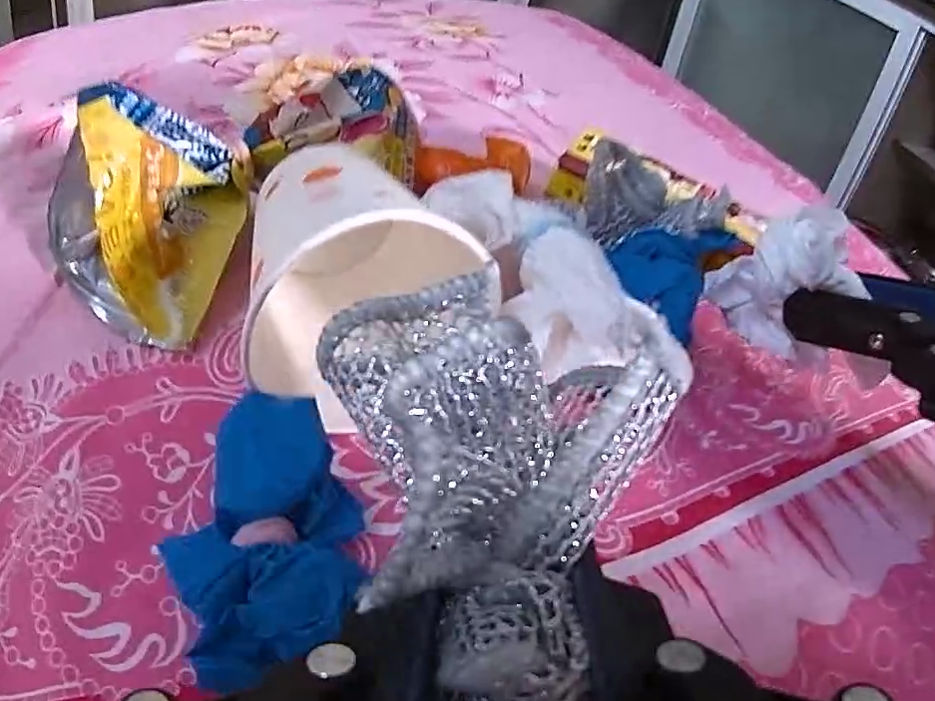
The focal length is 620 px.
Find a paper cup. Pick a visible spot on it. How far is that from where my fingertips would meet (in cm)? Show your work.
Where the fingertips would meet: pixel (498, 555), depth ≈ 13.1 cm
Paper cup: pixel (337, 234), depth ≈ 14.2 cm
Forward = object depth − fingertip depth = 14.2 − 13.1 = 1.1 cm
Right of the fingertips ≈ -3.9 cm
Down from the fingertips ≈ -7.3 cm
Total distance = √(forward² + right² + down²) = √(1.1² + (-3.9)² + (-7.3)²) = 8.3 cm
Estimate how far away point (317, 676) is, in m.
0.072
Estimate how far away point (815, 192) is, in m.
0.407
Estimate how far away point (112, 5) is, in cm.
78.3
